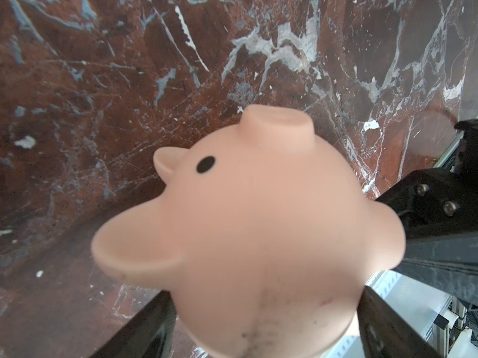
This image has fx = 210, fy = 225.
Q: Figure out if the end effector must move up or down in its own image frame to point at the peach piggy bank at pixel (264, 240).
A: up
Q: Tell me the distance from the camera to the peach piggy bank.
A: 6.3 cm
